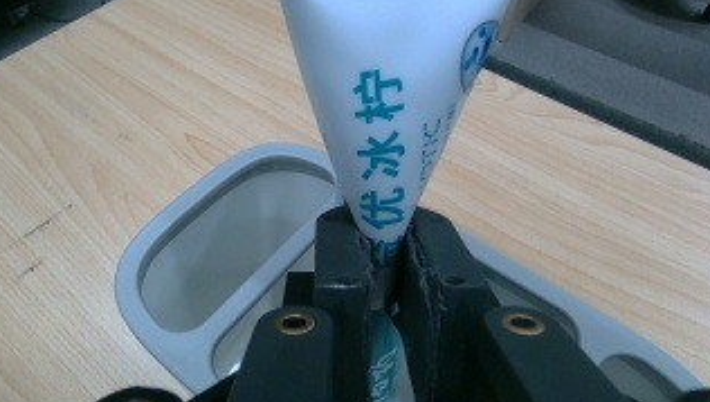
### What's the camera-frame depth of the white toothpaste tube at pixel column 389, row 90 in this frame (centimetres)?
6.8

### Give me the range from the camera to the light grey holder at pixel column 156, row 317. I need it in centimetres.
12.2

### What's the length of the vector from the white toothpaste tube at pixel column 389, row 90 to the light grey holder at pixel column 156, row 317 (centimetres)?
9.0

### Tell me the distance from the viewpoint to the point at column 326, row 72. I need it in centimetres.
6.8

